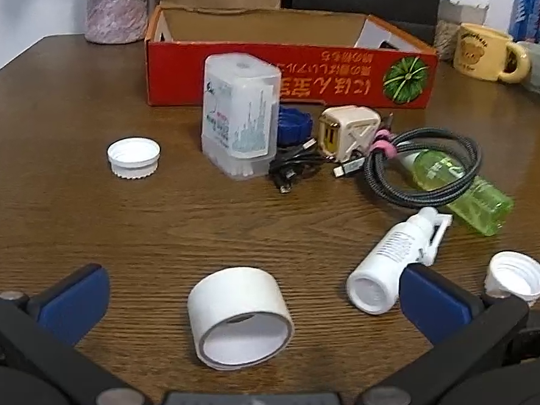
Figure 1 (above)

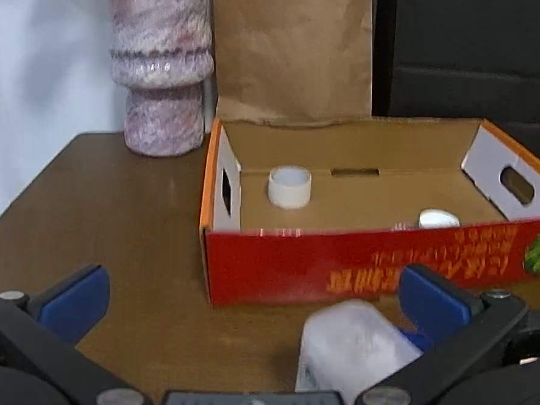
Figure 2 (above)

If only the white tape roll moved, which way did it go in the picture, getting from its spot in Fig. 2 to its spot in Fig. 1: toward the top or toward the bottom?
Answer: toward the bottom
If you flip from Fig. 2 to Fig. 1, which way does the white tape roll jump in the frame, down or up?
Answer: down
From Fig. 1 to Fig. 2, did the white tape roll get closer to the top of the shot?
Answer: yes
